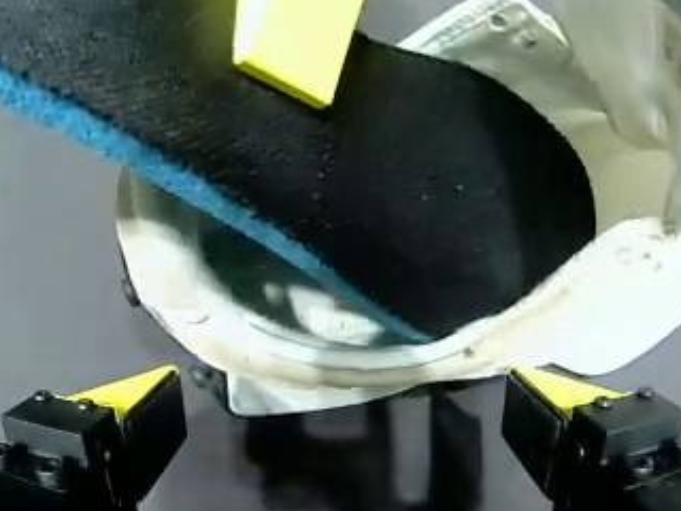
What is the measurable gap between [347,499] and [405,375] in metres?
0.094

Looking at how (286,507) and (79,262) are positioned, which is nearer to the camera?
(286,507)

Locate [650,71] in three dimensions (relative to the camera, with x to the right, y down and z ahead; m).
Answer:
(0.088, -0.050, 0.097)

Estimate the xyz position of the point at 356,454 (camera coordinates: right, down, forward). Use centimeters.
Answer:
(0.6, 8.2, 17.3)

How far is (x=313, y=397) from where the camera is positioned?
17.1 cm

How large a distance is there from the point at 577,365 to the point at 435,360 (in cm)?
10.0

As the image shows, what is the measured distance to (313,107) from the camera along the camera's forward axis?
0.252 ft

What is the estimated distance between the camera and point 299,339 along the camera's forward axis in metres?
0.107

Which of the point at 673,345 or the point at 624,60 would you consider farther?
the point at 673,345

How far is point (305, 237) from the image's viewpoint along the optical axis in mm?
76

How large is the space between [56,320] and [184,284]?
6.18 inches

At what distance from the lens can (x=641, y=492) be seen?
51 millimetres

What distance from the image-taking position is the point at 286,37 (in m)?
0.067

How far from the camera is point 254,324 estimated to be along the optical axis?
4.10 inches

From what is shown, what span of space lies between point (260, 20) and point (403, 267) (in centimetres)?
5.4

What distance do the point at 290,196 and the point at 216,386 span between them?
13.5cm

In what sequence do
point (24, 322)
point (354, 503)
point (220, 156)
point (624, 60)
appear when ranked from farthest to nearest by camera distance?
point (24, 322) → point (354, 503) → point (624, 60) → point (220, 156)

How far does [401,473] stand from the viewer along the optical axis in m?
0.170

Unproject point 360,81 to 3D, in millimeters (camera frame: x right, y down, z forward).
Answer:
(4, -35, 86)

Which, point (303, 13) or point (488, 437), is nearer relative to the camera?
point (303, 13)

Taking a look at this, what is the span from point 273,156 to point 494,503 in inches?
6.65

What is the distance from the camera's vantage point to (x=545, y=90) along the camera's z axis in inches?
5.34

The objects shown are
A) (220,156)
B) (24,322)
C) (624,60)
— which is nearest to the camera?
(220,156)
